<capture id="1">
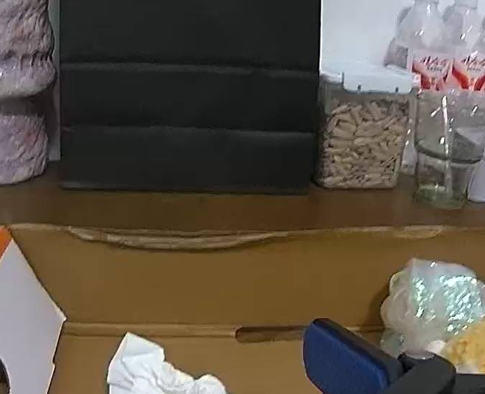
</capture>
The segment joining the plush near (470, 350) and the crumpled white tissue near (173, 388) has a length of 6 inches.
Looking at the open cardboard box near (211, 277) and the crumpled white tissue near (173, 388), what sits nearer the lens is the crumpled white tissue.
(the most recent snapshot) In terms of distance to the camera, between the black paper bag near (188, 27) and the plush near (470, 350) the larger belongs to the black paper bag.
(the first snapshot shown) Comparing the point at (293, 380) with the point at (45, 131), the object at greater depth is the point at (45, 131).
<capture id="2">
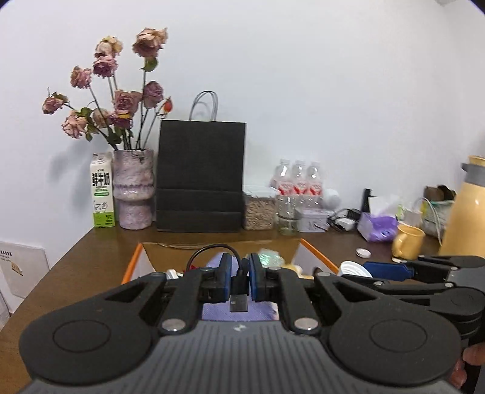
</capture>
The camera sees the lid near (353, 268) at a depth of 8 inches.
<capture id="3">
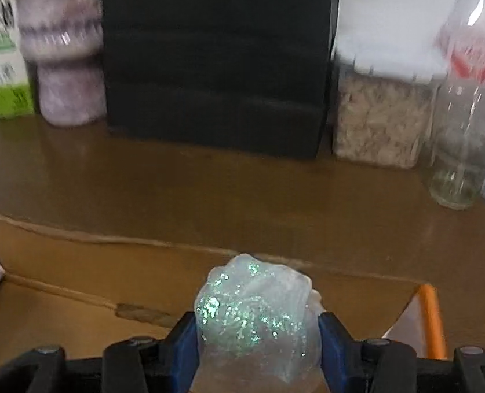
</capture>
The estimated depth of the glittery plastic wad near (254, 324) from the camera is 5 inches.
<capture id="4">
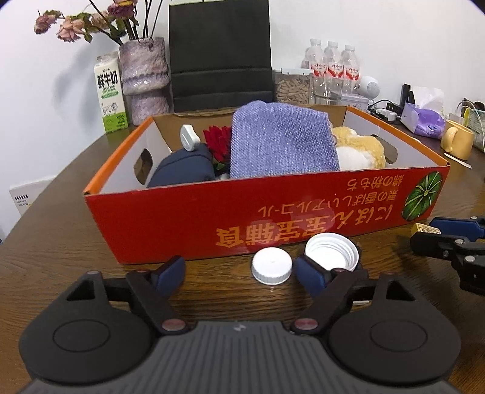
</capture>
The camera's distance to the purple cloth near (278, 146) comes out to 7 inches.
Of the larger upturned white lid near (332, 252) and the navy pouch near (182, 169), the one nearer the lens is the larger upturned white lid.
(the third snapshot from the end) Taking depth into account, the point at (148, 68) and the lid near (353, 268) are 21 inches apart.
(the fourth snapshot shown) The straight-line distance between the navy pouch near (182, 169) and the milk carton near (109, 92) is 19 inches.
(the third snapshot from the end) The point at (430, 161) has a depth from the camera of 36 inches.
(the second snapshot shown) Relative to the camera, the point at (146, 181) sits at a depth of 24 inches.
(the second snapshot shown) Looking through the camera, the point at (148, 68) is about 16 inches away.
